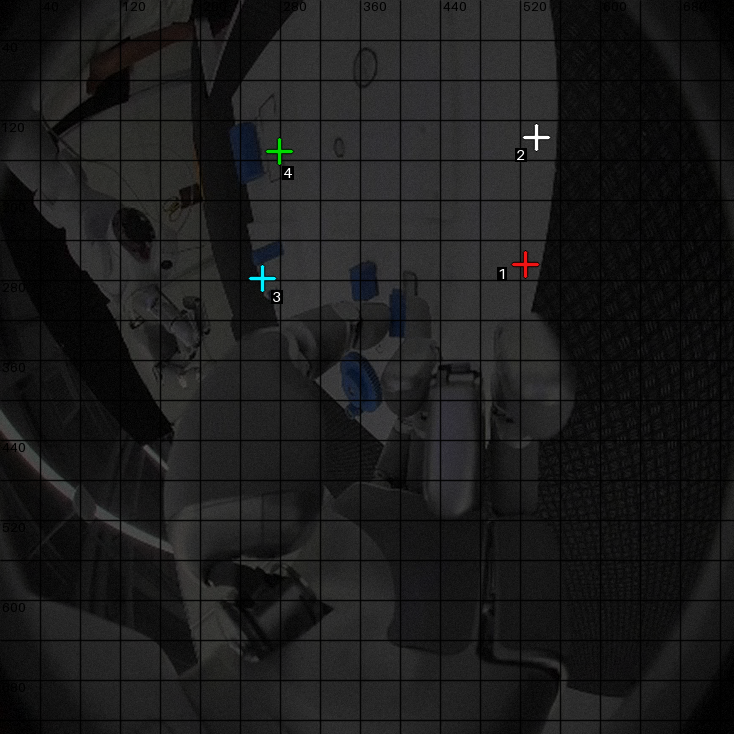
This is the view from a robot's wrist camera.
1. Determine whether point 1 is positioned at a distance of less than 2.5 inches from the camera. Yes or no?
No.
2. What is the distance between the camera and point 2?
2.5 inches.
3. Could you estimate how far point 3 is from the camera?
13.0 inches.
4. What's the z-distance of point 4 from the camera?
6.4 inches.
